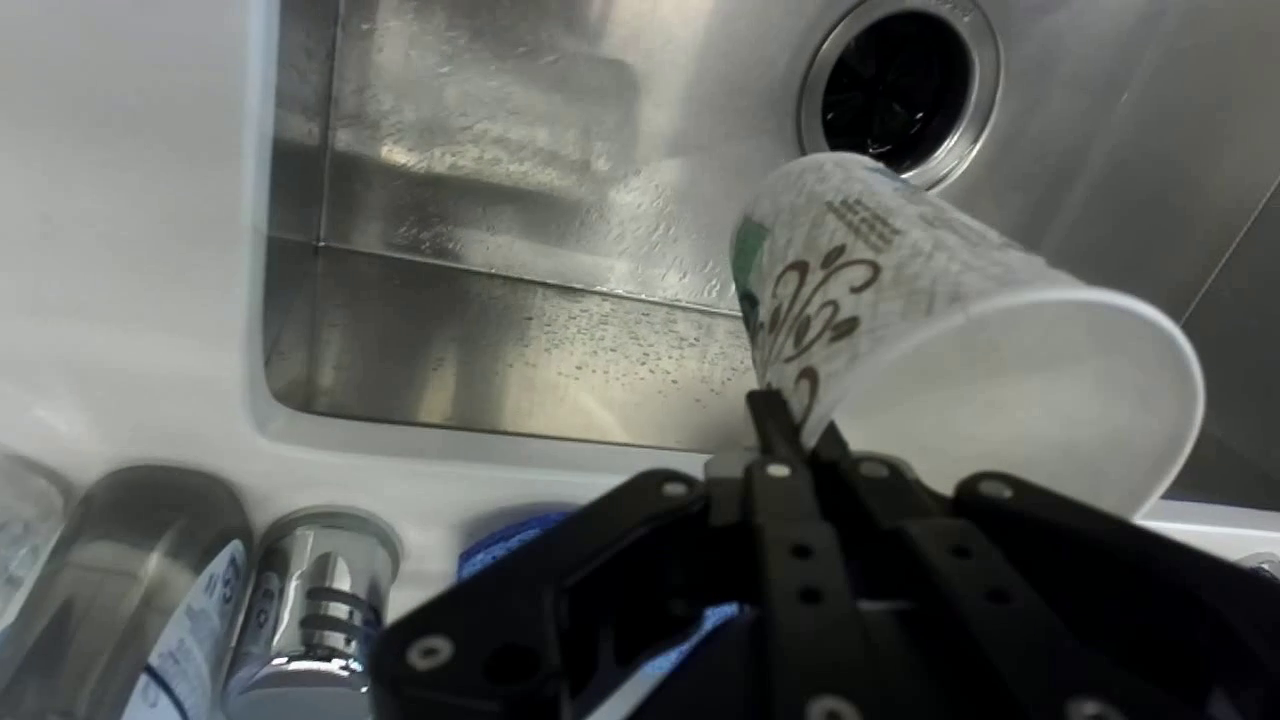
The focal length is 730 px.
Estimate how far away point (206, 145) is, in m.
0.18
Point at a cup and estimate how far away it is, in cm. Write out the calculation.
Pixel: (975, 363)
Edge pixels: (732, 247), (1173, 476)
Span in the image = √((1173 − 732)² + (476 − 247)²) = 497 px
True span ≈ 12.3 cm
Depth = focal length × true span / span in the image = 730 × 12.3 / 497 = 18.1 cm
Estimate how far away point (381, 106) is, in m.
0.34
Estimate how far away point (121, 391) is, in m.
0.21
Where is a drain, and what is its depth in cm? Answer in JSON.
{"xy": [904, 73], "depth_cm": 40.6}
